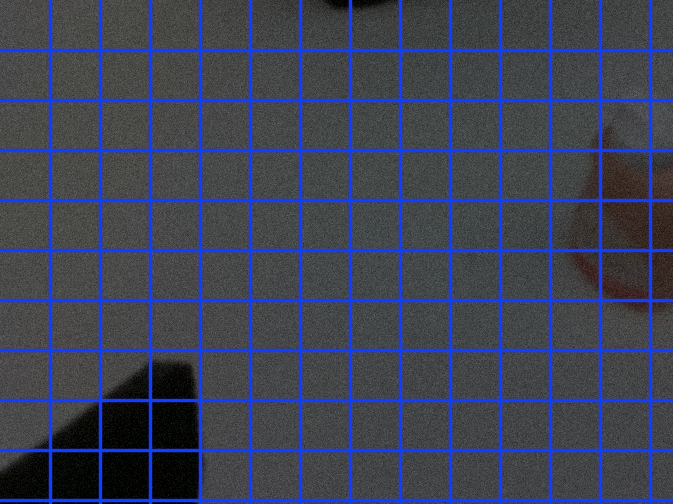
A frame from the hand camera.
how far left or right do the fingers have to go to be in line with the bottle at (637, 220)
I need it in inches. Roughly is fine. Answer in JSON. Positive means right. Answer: {"right_in": 3}
